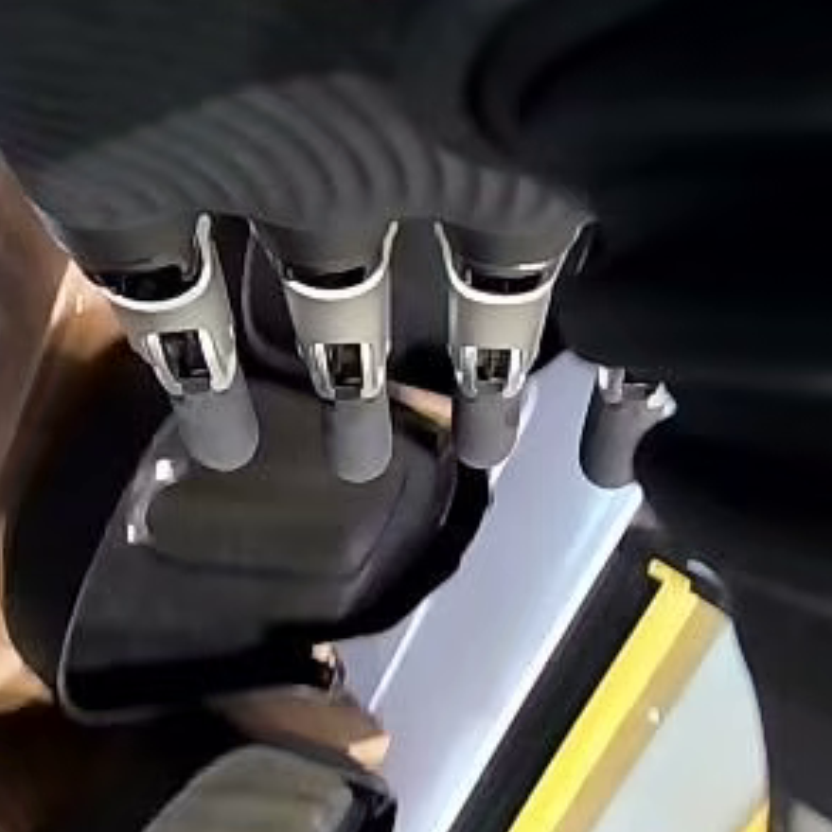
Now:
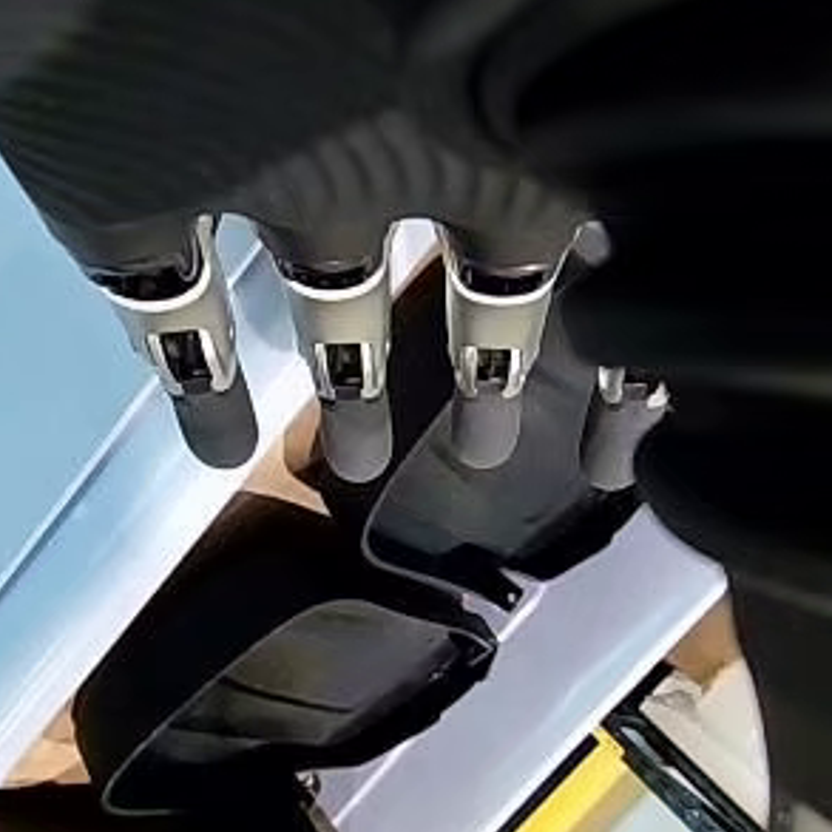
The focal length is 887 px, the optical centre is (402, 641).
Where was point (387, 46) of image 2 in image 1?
on the gripper
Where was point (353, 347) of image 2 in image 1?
on the gripper
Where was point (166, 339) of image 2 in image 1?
on the gripper
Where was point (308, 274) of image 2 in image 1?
on the gripper
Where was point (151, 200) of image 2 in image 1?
on the gripper
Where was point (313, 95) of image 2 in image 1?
on the gripper
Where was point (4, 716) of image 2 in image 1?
out of view
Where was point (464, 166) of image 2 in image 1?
on the gripper
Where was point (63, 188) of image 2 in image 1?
on the gripper
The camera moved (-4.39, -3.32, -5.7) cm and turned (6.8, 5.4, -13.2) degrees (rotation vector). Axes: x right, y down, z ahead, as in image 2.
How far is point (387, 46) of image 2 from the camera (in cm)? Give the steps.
Match in image 1: it moves with the camera, so can't triangulate
Estimated depth ≈ 6.3 cm
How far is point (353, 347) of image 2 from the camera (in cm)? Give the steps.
Match in image 1: it moves with the camera, so can't triangulate
Estimated depth ≈ 15.4 cm
